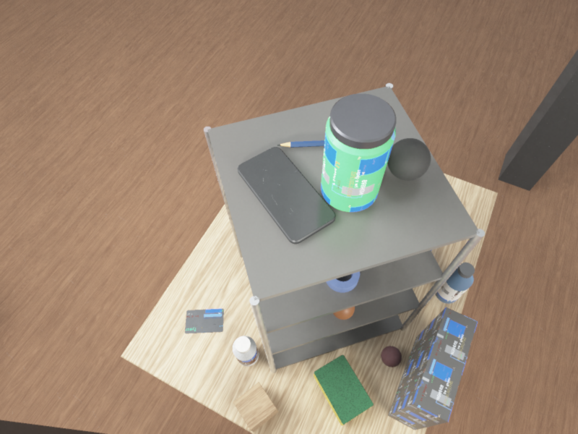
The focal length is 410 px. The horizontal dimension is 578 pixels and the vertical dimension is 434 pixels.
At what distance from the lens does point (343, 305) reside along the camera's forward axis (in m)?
0.636

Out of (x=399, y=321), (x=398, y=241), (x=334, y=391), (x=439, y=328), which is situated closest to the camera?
(x=398, y=241)

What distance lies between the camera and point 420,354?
76.5cm

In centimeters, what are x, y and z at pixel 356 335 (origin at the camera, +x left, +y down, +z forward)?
(-14.8, 25.9, 90.6)

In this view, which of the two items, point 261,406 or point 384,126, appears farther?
point 261,406

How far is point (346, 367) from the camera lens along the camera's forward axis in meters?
0.843

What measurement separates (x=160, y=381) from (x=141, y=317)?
0.921 ft

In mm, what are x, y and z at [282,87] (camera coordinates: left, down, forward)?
(36, -751, 2404)

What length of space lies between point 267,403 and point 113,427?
104.0cm

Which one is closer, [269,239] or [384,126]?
[384,126]

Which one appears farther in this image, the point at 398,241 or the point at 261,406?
the point at 261,406

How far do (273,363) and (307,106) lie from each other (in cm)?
48.3

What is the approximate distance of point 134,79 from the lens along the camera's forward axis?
8.084 ft

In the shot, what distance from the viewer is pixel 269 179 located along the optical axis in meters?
0.568

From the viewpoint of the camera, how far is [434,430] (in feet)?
4.924

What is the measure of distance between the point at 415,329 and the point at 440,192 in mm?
462

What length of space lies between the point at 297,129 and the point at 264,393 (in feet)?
1.673

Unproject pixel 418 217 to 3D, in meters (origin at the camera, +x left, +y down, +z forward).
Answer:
(-0.171, 0.000, 0.543)

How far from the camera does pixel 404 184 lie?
1.870 feet

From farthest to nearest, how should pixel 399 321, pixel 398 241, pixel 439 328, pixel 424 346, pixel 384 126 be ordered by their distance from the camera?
pixel 399 321 > pixel 424 346 > pixel 439 328 > pixel 398 241 > pixel 384 126

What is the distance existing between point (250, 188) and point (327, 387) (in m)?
0.478

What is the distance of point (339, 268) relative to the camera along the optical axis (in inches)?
20.01

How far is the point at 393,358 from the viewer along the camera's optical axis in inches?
33.40
